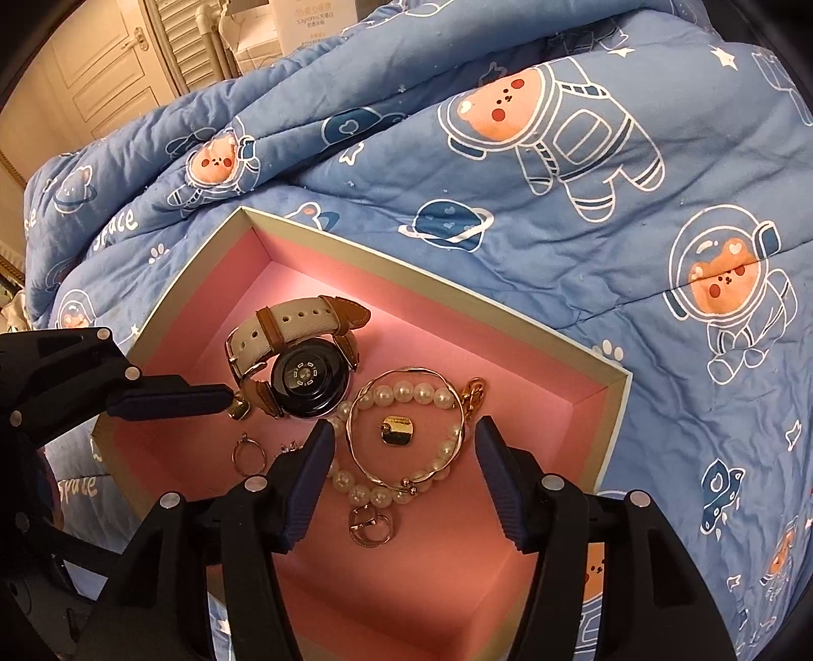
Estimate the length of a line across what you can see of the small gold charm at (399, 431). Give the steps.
Physical size ≈ 1.5 cm
Opposite edges: (380, 431), (413, 431)
Size in pixels = 413 - 380 = 33 px
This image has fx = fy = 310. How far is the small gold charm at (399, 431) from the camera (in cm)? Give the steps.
Depth = focal length × physical size / size in pixels = 310 × 1.5 / 33 = 14.1 cm
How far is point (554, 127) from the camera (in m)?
0.100
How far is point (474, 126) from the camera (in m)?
0.122
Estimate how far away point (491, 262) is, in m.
0.169
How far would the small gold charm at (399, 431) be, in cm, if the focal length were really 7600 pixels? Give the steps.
Depth = focal length × physical size / size in pixels = 7600 × 1.5 / 33 = 345.5 cm
